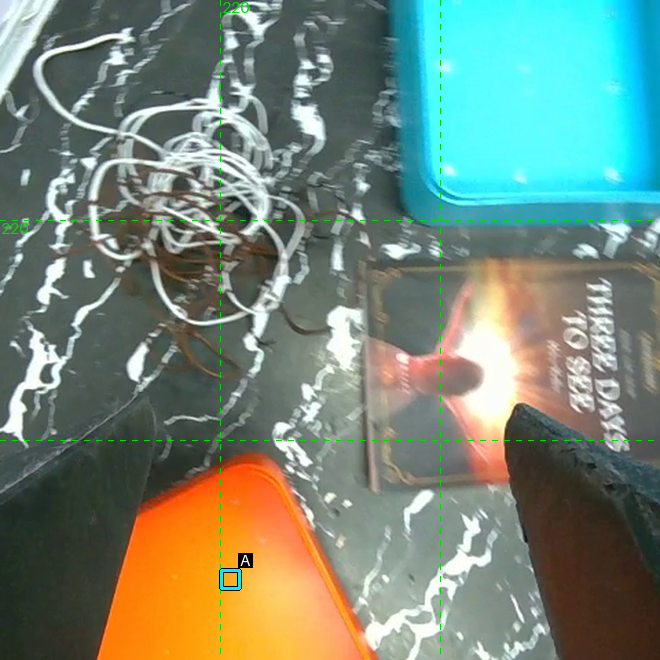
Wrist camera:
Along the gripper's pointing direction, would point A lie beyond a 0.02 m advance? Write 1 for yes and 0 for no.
1

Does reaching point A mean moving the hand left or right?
Point A? left.

